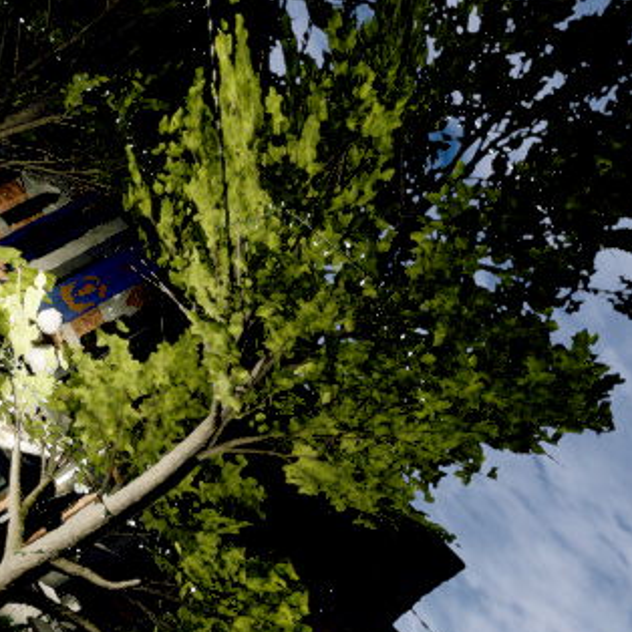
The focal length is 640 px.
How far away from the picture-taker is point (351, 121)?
14.7ft

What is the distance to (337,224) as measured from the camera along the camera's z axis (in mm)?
4954

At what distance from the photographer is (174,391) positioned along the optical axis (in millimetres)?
6708

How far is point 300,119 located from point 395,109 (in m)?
0.65

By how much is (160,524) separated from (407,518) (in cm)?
243

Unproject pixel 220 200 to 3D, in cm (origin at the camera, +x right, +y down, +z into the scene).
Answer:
(-95, -111, 656)

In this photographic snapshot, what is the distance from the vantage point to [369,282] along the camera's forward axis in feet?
17.6

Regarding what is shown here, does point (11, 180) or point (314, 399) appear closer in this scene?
point (314, 399)

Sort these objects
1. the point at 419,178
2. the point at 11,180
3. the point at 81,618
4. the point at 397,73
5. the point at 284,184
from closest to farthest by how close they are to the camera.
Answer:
the point at 284,184
the point at 81,618
the point at 397,73
the point at 419,178
the point at 11,180

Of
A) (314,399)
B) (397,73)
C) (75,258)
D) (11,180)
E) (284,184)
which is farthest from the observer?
(11,180)

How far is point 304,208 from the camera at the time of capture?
472cm

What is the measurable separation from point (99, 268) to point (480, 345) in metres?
8.04

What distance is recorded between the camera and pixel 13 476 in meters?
5.56

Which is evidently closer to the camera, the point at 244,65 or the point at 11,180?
the point at 244,65

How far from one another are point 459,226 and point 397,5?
238 cm

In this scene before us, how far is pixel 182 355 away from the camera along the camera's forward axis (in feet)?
22.7

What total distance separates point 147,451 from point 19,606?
9973 mm

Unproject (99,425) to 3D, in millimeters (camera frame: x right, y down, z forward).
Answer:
(-2059, 1054, 5982)

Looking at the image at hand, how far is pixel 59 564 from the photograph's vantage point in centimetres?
514

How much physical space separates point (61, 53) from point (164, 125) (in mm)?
2145

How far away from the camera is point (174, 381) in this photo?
22.1ft

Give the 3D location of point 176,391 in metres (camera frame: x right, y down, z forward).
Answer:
(-1.49, 0.82, 6.73)
